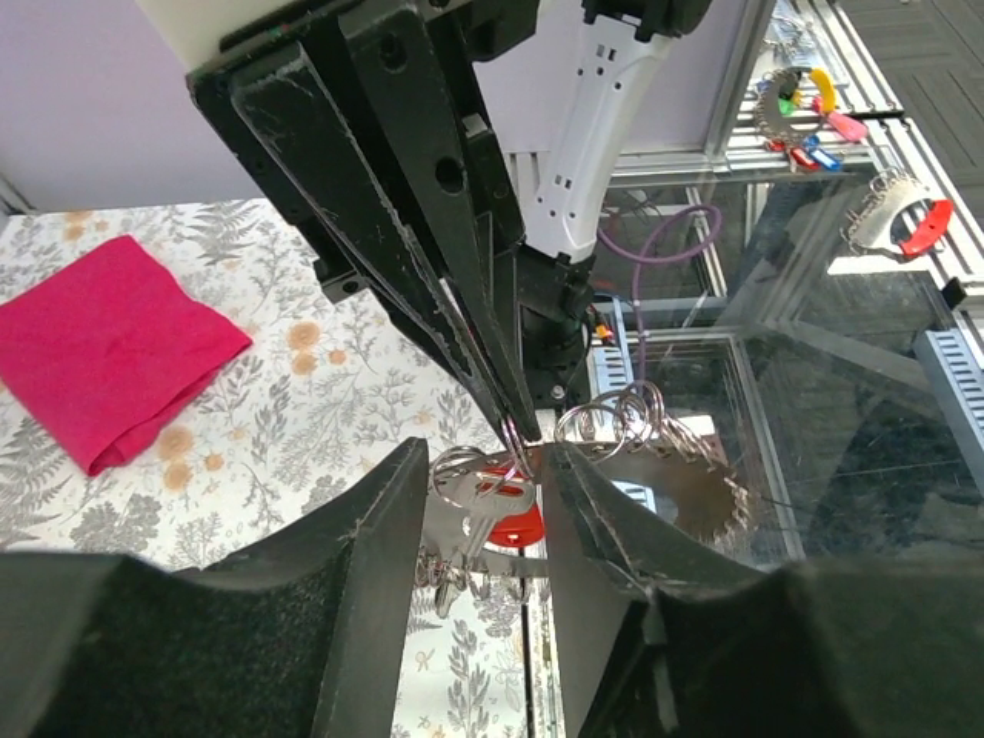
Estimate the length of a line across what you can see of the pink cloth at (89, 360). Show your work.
Actual span ≈ 21.9 cm
Opposite edges: (34, 416), (172, 278)
Apparent span = √((172 - 34)² + (416 - 278)²) = 195 px
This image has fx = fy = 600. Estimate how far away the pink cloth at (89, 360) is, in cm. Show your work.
Distance = focal length × actual span / apparent span = 600 × 21.9 / 195 = 67.4 cm
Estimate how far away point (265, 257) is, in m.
0.779
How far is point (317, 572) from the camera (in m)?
0.068
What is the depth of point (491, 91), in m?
0.777
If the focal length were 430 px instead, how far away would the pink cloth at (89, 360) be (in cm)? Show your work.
Distance = focal length × actual span / apparent span = 430 × 21.9 / 195 = 48.3 cm
